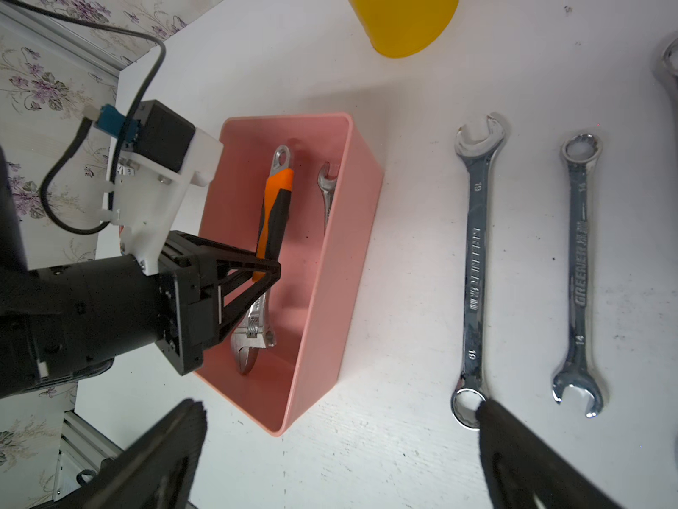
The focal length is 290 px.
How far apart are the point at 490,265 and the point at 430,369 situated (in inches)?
3.70

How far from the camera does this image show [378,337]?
269mm

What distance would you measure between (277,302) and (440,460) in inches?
8.20

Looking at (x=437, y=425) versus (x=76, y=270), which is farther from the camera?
(x=437, y=425)

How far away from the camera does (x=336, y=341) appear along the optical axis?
260 millimetres

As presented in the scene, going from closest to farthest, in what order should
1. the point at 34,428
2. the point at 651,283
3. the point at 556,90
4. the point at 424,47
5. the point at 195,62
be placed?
the point at 651,283, the point at 556,90, the point at 424,47, the point at 195,62, the point at 34,428

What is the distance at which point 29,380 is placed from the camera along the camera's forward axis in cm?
13.3

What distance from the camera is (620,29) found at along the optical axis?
0.679ft

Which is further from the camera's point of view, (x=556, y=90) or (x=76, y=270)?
(x=556, y=90)

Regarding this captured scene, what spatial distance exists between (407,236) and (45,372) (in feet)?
0.83

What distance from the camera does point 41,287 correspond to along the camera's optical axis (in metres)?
0.13

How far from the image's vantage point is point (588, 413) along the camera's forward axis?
0.19 meters

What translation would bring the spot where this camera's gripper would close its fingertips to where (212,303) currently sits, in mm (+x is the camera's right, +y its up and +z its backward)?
(-78, 22, -82)

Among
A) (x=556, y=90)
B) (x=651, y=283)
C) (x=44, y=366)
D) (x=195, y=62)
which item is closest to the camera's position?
(x=44, y=366)

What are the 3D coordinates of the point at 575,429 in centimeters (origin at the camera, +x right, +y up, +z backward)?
(15.9, -11.0, -19.7)

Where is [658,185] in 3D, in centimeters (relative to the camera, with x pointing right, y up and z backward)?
(20.5, 4.1, -18.9)

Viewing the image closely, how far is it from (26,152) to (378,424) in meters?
0.81

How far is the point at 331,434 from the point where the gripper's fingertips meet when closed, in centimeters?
22.0

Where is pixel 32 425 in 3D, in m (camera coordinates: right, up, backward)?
(-0.609, -0.316, -0.547)

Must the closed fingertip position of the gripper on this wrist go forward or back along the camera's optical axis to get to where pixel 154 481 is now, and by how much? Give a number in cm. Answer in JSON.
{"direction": "back", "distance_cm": 2.4}

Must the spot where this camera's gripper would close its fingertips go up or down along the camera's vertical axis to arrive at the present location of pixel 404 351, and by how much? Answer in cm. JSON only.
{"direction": "down", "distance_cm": 3.0}

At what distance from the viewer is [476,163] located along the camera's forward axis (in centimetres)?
23.9

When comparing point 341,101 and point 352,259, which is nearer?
point 352,259

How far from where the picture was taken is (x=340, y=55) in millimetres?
325

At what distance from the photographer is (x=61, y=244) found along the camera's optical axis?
0.61 m

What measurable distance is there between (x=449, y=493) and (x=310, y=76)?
0.41 m

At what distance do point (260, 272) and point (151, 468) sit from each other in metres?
0.17
